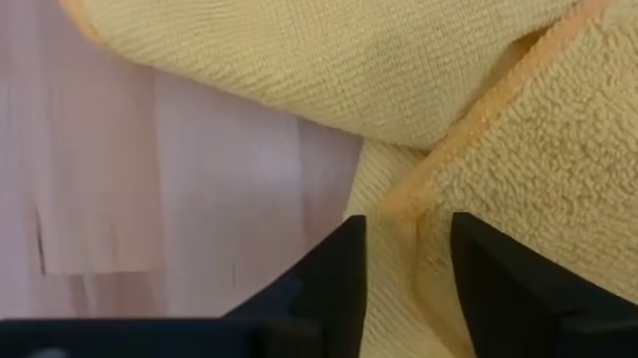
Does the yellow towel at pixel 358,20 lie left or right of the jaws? left
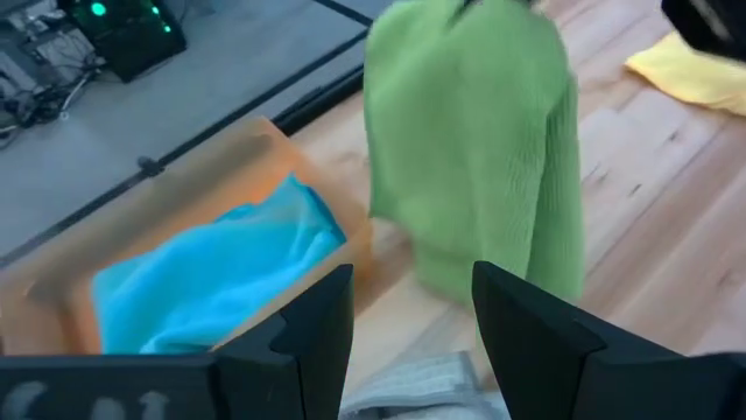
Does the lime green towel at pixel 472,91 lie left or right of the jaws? right
